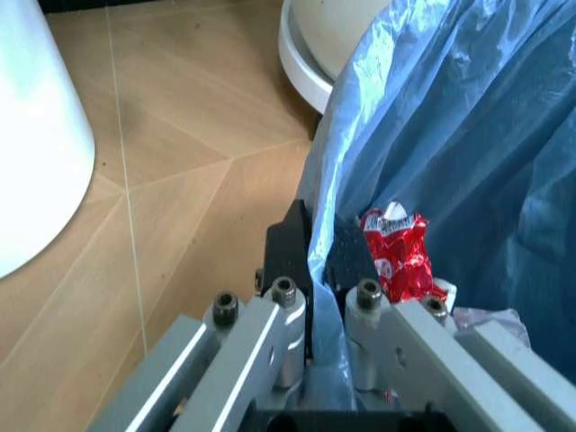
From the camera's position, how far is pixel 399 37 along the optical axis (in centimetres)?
11.9

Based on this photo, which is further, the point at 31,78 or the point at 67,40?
the point at 67,40

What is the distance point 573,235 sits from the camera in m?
0.18

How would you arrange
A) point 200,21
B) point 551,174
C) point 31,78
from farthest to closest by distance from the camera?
point 200,21 → point 31,78 → point 551,174

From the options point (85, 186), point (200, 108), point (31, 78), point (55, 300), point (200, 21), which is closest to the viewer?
point (31, 78)

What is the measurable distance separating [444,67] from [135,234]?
0.48 meters

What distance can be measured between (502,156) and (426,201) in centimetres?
5.1

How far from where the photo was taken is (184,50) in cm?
69.1

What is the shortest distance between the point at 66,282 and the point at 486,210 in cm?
54.6

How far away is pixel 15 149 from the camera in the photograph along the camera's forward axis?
0.36 meters

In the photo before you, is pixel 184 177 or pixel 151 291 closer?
pixel 151 291

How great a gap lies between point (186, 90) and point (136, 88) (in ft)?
0.34

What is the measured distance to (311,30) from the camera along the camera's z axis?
1.682 ft

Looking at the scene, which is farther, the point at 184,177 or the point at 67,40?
the point at 67,40

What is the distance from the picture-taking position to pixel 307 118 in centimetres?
65.3

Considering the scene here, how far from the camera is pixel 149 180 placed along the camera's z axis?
538 mm

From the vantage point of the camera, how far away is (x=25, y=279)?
44.5cm

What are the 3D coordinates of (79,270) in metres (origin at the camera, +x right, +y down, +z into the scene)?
(-0.325, 0.063, 0.457)

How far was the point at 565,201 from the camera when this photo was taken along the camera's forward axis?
0.581 feet

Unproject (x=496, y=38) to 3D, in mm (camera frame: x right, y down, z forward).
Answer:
(111, -70, 151)

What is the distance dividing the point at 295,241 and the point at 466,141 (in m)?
0.15

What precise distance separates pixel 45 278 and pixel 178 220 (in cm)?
20.6

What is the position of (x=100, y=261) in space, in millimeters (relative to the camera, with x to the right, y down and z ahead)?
(-298, 54, 466)
